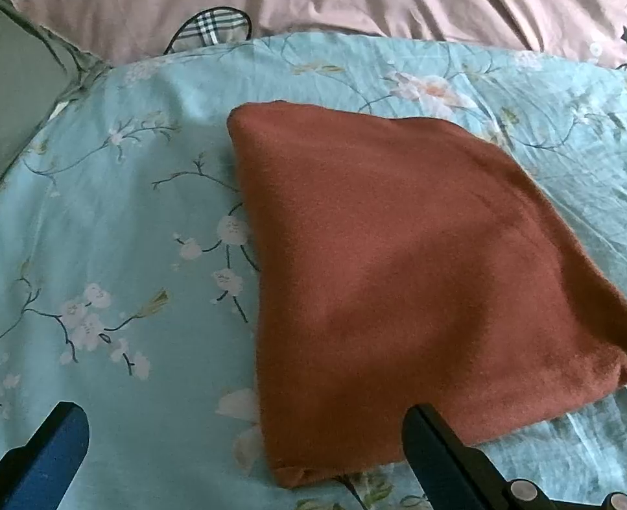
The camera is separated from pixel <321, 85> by 46.2cm.
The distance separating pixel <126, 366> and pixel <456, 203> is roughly 24.1cm.
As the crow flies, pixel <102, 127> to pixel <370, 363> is 42.6cm.
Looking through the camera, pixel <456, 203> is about 26.6cm away.
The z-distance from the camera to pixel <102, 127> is 42.5cm.
